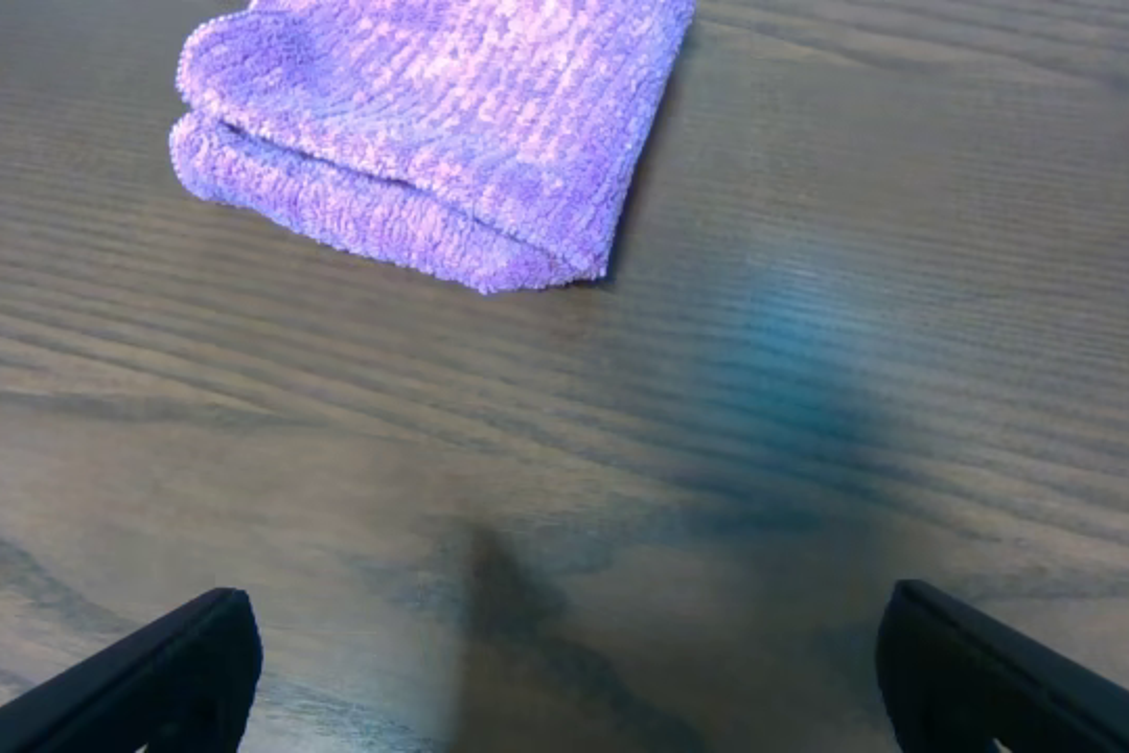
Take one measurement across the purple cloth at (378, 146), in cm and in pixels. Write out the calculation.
True size ≈ 15.1 cm
Endpoints: (172, 146), (640, 146)
Size in pixels = 640 − 172 = 468 px
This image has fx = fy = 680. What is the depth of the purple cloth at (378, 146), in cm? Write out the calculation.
Distance from the camera = focal length × true size / size in pixels = 680 × 15.1 / 468 = 21.9 cm
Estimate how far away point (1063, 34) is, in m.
0.260
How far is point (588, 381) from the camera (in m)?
0.201
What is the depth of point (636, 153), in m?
0.222
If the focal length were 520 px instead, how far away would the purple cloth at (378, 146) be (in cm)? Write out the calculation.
Distance from the camera = focal length × true size / size in pixels = 520 × 15.1 / 468 = 16.8 cm
